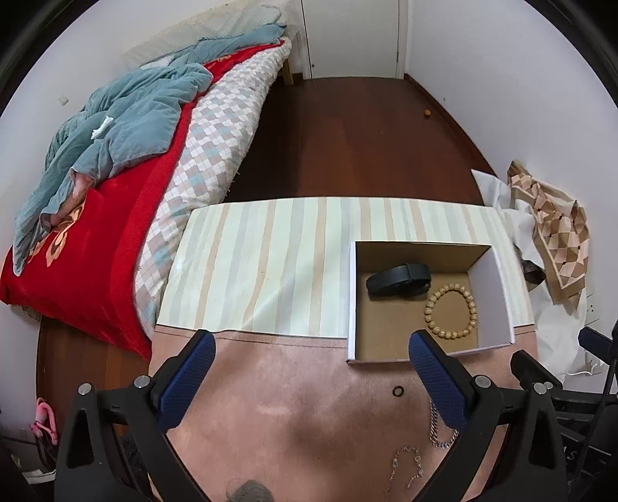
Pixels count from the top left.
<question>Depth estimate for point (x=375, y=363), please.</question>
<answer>0.247 m</answer>
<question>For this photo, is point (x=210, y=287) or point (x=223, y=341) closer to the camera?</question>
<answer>point (x=223, y=341)</answer>
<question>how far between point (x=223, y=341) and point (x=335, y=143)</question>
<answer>1.165 m</answer>
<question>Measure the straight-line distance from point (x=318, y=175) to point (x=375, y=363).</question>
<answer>0.940 m</answer>
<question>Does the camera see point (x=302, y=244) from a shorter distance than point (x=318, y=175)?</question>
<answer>yes</answer>
